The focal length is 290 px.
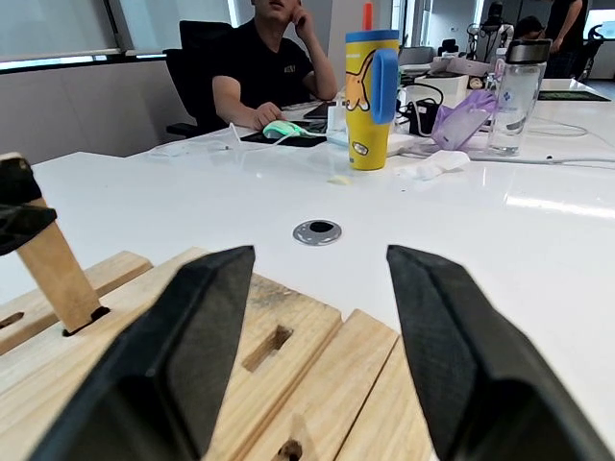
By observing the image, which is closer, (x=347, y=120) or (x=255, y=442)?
(x=255, y=442)

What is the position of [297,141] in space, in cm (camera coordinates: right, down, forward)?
(-3.7, -25.9, 73.4)

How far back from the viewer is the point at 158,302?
6.5cm

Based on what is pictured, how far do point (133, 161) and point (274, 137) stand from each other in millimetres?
337

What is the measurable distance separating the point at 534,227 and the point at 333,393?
313 millimetres

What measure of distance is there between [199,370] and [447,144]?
608mm

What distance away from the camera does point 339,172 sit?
53.2 centimetres

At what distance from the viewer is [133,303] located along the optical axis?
0.730 feet

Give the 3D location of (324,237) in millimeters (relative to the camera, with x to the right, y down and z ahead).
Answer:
(14, -8, 331)

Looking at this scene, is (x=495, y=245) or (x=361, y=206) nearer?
(x=495, y=245)

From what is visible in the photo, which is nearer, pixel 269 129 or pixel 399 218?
pixel 399 218

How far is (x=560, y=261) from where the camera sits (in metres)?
0.28

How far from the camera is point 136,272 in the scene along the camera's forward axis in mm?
264

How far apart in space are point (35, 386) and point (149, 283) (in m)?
0.10

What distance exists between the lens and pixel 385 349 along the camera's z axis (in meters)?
0.18

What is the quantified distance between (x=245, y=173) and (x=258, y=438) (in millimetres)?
480

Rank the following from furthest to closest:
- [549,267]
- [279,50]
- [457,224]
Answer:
[279,50] → [457,224] → [549,267]

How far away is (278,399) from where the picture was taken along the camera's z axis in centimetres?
15.6

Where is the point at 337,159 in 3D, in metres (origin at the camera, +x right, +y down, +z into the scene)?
(0.053, -0.173, 0.597)

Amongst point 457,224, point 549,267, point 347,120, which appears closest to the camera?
point 549,267

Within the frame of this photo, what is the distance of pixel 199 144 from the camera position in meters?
0.77

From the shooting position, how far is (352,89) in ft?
1.56

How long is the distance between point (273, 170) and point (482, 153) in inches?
15.61
